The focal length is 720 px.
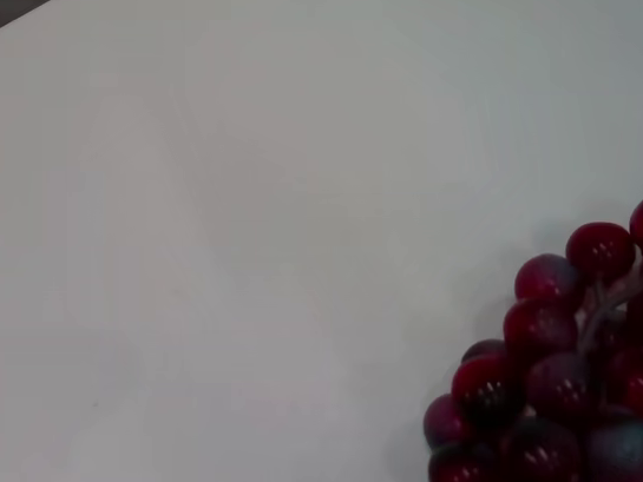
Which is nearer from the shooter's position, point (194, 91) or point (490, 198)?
point (490, 198)

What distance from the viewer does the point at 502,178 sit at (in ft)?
0.806

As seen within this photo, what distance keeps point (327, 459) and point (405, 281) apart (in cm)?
6.0

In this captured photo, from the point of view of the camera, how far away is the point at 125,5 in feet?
0.996

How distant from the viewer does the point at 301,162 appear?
0.258 meters

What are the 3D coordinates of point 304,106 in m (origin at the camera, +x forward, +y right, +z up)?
(0.269, -0.006, 0.051)

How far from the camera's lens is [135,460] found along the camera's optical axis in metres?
0.212

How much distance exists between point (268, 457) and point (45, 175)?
136 mm

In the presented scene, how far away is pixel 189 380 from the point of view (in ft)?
0.730

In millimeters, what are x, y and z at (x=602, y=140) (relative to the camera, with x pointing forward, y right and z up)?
(249, 95, 34)

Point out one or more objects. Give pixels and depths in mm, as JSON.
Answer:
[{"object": "bare table", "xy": [225, 241], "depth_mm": 245}]

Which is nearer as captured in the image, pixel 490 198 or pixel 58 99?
pixel 490 198

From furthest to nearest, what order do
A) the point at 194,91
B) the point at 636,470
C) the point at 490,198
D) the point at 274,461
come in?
the point at 194,91, the point at 490,198, the point at 274,461, the point at 636,470

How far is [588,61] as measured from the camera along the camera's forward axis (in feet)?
0.874

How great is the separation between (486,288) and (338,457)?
69 millimetres

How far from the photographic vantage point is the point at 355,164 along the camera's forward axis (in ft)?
0.835

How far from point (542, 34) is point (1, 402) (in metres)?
0.230

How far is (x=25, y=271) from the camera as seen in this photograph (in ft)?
0.812
